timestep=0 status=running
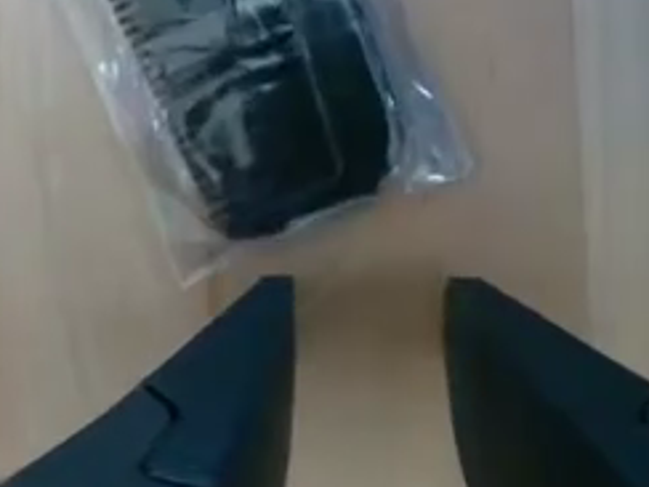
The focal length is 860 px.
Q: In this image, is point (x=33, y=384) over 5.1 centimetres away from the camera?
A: Yes
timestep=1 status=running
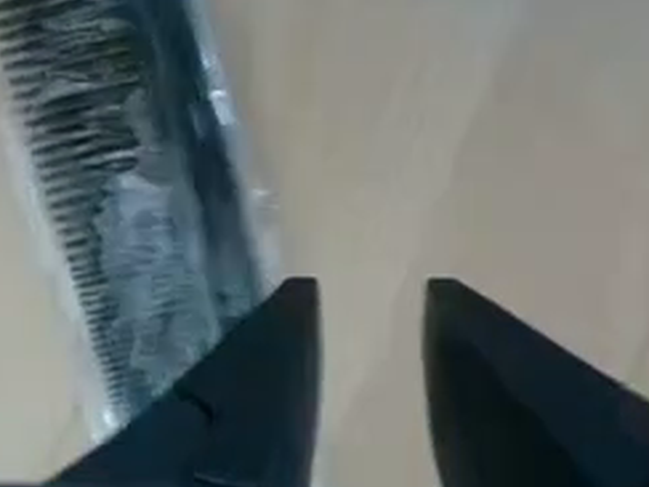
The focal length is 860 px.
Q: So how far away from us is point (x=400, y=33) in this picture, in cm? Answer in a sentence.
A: In camera coordinates, point (x=400, y=33) has a depth of 13.2 centimetres.
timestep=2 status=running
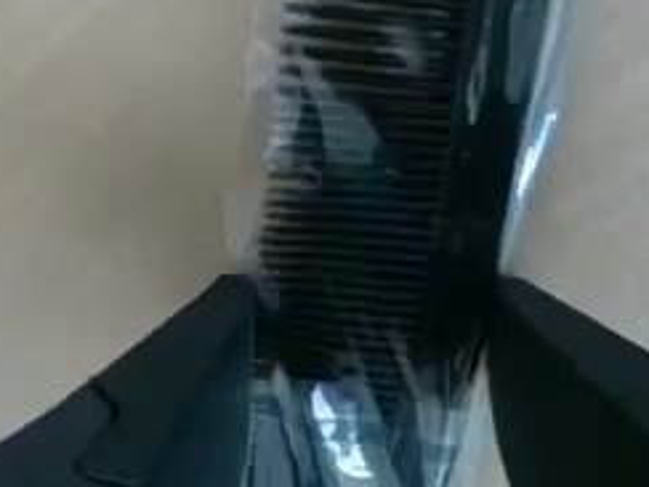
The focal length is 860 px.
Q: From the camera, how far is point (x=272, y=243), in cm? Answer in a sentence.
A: By my estimate, point (x=272, y=243) is 9.2 centimetres from the camera.
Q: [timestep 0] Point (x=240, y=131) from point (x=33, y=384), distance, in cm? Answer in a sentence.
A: The direct distance between point (x=240, y=131) and point (x=33, y=384) works out to 4.1 centimetres.
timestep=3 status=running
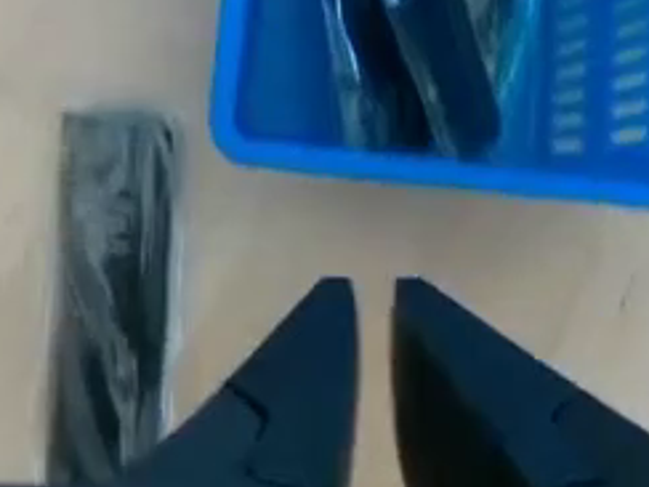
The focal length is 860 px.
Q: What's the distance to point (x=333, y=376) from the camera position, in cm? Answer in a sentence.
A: The scene depth at point (x=333, y=376) is 7.8 centimetres.
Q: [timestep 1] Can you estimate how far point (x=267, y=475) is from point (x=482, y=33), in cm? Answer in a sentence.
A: The distance separating point (x=482, y=33) and point (x=267, y=475) is roughly 9.2 centimetres.
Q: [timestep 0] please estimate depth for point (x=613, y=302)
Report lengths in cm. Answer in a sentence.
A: The camera is separated from point (x=613, y=302) by 10.9 centimetres.
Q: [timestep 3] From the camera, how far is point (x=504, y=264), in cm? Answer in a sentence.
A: Point (x=504, y=264) appears at a camera distance of 25.4 centimetres.
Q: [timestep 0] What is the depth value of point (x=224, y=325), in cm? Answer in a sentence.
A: The range from the camera to point (x=224, y=325) is 9.0 centimetres.
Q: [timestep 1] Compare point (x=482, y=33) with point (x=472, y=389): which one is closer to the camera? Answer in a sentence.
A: Measured from the camera, the closer of point (x=482, y=33) and point (x=472, y=389) is point (x=472, y=389).
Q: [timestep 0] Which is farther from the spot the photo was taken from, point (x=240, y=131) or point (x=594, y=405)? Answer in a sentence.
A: Between point (x=240, y=131) and point (x=594, y=405), the greater distance from the camera belongs to point (x=240, y=131).
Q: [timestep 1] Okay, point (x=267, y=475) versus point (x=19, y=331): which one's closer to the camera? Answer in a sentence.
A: Comparing how far point (x=267, y=475) and point (x=19, y=331) are from the camera, the nearer is point (x=267, y=475).
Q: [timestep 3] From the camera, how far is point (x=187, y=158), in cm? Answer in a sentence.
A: The distance from the camera to point (x=187, y=158) is 23.2 centimetres.
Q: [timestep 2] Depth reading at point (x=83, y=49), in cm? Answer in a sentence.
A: From where the picture was taken, point (x=83, y=49) is about 8.8 centimetres away.
